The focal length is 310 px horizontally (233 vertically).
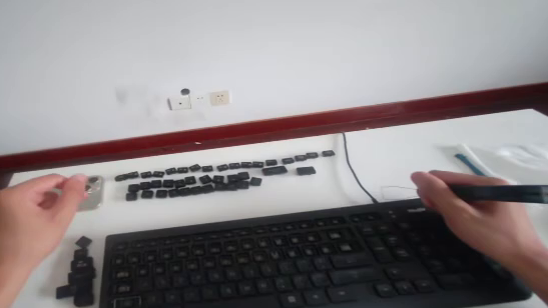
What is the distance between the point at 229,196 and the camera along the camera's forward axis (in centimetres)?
43.4

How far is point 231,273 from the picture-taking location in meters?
0.336

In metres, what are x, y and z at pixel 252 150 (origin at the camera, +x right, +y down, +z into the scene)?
(-0.037, -0.008, 0.517)

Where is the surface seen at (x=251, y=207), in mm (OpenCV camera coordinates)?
(-31, 94, 417)

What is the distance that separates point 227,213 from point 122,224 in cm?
14.1

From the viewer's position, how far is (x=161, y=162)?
48.0cm

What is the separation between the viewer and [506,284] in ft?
1.213

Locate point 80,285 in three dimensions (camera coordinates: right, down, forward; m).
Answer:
(-0.216, 0.199, 0.313)

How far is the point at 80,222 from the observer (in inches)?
14.86

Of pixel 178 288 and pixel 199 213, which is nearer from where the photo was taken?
pixel 178 288

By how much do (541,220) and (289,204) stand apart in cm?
28.8

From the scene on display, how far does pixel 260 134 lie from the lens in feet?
4.872

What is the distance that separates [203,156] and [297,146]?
6.14 inches

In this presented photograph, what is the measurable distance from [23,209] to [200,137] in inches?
45.63

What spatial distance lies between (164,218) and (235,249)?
0.349 feet

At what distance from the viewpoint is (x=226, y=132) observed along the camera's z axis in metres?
1.420

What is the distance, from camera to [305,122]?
4.836 feet

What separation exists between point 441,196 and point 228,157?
0.275 meters

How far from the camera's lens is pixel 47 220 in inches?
9.26
